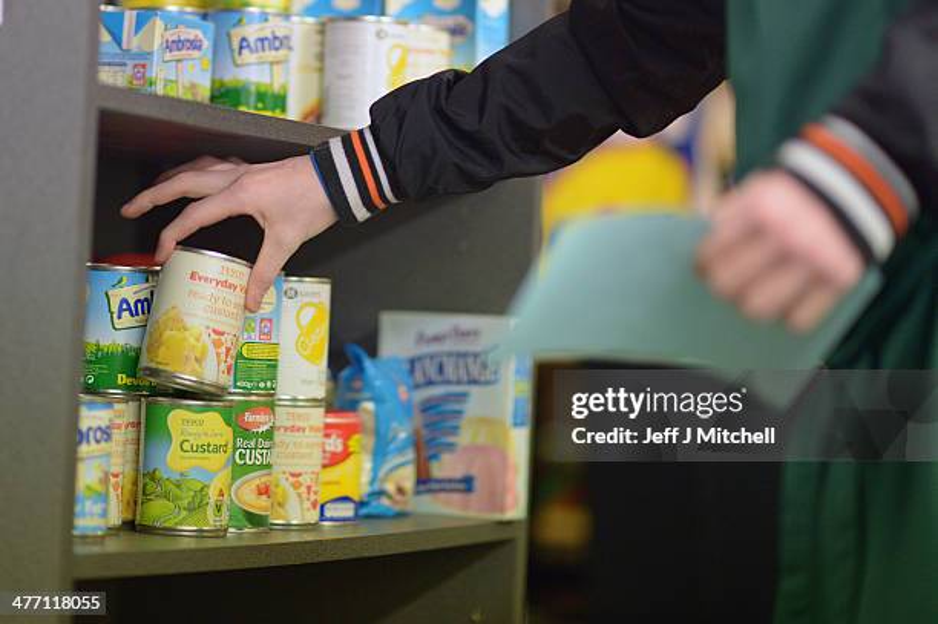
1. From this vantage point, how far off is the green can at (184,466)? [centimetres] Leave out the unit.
171.5
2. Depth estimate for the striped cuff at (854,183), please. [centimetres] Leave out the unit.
127.3
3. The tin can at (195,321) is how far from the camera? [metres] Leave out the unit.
1.695
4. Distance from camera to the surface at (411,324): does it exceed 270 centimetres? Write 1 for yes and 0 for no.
0
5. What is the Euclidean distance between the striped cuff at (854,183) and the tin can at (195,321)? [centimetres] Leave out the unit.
62.1
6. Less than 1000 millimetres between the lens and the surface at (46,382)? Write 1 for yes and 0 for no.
0
